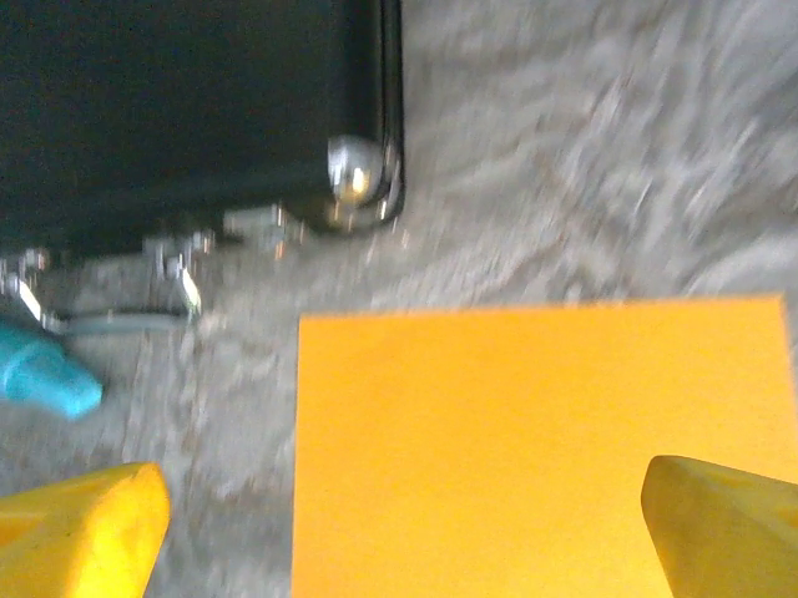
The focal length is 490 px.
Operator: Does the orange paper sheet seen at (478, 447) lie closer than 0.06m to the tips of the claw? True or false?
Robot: false
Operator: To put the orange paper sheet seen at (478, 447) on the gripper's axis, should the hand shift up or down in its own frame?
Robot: down
